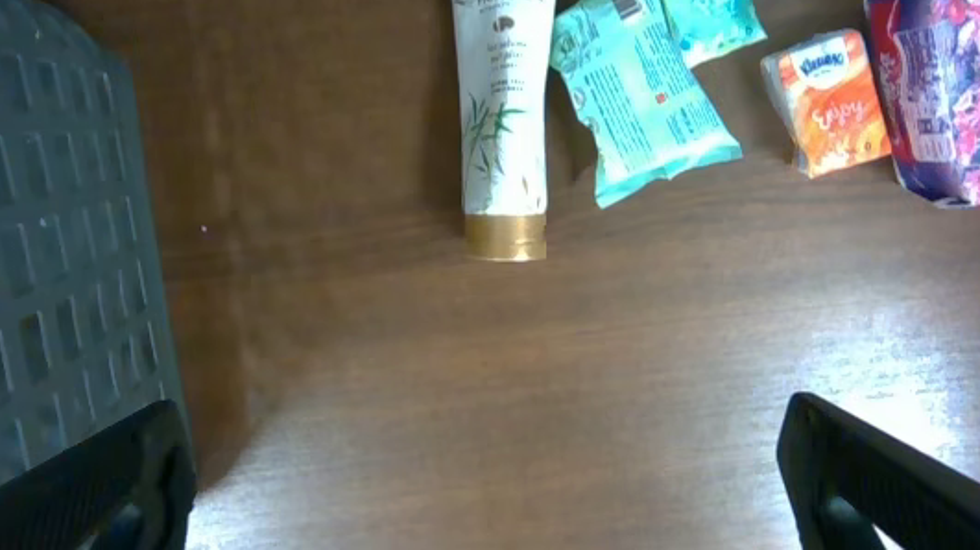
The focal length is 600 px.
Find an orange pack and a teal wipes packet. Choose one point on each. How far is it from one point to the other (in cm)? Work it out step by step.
Orange pack: pixel (816, 72), depth ≈ 33.7 cm
Teal wipes packet: pixel (645, 109), depth ≈ 32.8 cm
Difference across the image ≈ 10.3 cm
Depth difference = 33.7 − 32.8 = 0.9 cm
Total distance = √(difference across the image² + depth difference²) = √(10.3² + 0.9²) = 10.3 cm
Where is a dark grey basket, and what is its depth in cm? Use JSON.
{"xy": [34, 334], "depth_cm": 24.2}
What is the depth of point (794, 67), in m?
0.34
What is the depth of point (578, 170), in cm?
37.3
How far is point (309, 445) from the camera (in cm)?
40.0
